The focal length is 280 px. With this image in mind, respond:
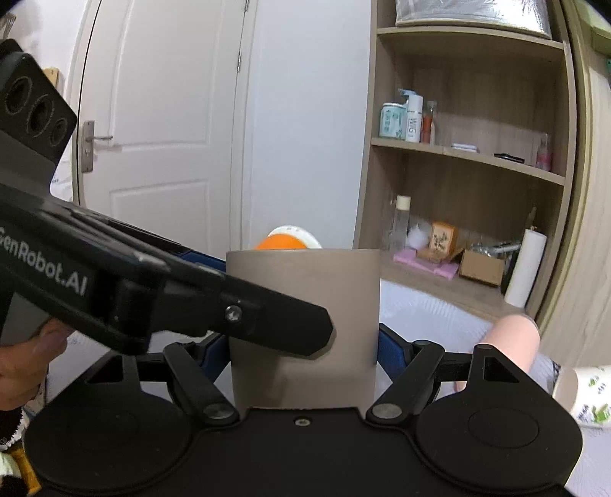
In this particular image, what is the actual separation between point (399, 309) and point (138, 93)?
1174 millimetres

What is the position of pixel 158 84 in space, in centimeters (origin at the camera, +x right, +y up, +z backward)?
(-58.9, 73.6, -87.9)

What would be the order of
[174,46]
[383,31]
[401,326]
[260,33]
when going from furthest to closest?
1. [260,33]
2. [174,46]
3. [383,31]
4. [401,326]

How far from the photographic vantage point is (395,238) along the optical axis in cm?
78.7

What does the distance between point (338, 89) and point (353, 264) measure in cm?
112.0

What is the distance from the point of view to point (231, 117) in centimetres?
121.2

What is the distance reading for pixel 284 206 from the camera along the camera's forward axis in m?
1.317

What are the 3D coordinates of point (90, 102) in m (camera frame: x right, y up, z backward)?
(-0.787, 0.603, -0.702)

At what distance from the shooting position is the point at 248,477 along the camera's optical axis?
3.8cm

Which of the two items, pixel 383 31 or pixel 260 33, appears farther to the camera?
pixel 260 33

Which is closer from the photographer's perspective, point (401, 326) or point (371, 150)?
point (401, 326)

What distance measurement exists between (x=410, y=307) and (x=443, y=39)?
61.8 centimetres

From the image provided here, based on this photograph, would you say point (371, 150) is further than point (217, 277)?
Yes

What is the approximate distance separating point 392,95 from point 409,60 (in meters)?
0.175

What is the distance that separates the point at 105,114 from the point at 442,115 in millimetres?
1174

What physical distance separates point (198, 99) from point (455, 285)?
1.219 metres

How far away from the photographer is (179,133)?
3.440 feet

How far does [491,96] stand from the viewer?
0.568 metres

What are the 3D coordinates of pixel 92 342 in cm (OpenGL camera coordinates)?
(-21.0, -7.8, -21.9)

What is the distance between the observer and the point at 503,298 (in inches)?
21.46

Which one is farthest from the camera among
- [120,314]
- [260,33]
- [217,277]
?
[260,33]

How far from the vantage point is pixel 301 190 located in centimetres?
122.9

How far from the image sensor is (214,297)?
0.226 feet
